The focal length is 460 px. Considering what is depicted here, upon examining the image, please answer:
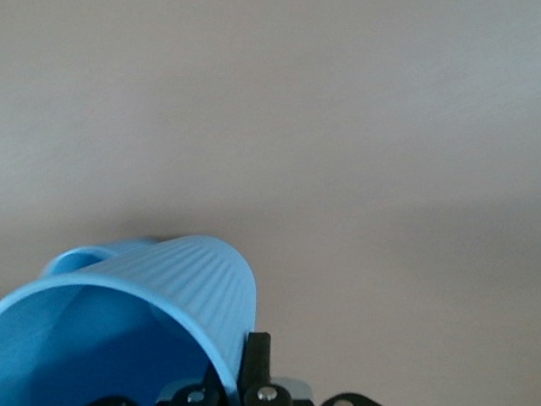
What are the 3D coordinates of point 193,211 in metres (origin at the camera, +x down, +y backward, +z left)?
(0.008, -0.463, 0.077)

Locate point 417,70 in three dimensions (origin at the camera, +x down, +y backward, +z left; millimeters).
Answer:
(-122, -420, -135)

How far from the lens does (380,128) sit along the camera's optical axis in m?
0.431

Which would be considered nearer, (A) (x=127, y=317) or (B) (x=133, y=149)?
(A) (x=127, y=317)

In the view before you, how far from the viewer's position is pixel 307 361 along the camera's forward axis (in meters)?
0.470

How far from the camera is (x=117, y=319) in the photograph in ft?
0.656

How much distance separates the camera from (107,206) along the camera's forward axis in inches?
18.64

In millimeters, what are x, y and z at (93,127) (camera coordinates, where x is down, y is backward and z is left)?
(-76, -463, 177)

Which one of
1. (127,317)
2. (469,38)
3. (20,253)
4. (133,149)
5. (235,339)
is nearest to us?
(235,339)

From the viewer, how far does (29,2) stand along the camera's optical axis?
45.2cm

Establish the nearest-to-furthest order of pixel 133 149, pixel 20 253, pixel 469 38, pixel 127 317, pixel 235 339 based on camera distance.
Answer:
pixel 235 339, pixel 127 317, pixel 469 38, pixel 133 149, pixel 20 253

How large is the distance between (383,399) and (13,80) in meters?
0.493

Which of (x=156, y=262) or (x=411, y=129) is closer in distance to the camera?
(x=156, y=262)

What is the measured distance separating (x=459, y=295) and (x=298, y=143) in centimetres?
21.2

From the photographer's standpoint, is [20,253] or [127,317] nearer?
[127,317]

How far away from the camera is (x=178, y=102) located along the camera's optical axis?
450 millimetres

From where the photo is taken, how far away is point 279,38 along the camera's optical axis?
0.430 metres

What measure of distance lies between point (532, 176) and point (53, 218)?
473 millimetres

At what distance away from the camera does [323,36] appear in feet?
1.396

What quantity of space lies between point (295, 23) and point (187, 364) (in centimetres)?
32.8

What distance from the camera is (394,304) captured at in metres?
0.452

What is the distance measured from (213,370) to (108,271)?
4.1 centimetres

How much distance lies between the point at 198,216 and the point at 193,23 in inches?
7.34
